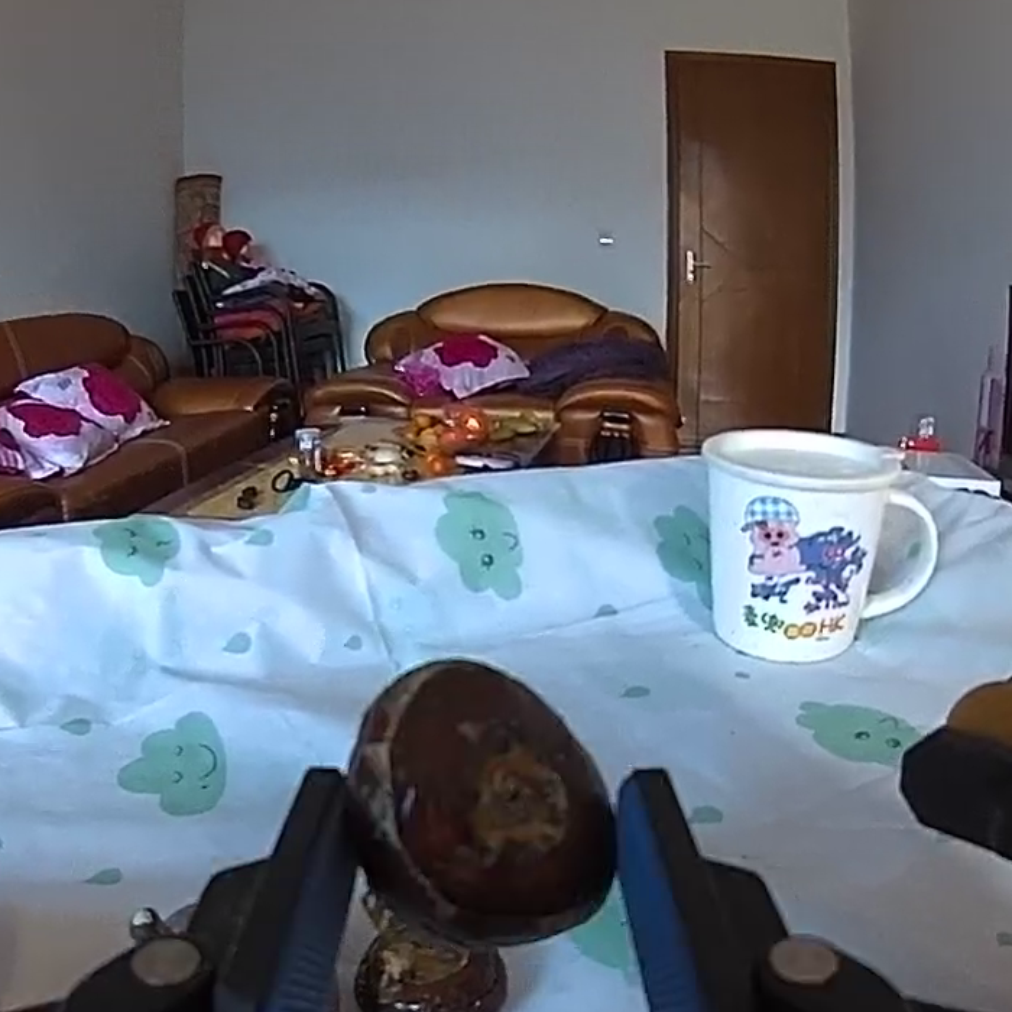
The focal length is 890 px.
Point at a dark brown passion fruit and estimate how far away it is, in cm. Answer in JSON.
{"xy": [479, 805], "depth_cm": 11.0}
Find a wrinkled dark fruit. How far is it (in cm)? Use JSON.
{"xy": [432, 993], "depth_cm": 19.6}
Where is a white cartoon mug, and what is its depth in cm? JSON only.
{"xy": [801, 545], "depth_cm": 38.3}
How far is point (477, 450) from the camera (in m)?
2.240
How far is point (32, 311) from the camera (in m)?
3.269
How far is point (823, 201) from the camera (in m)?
3.946
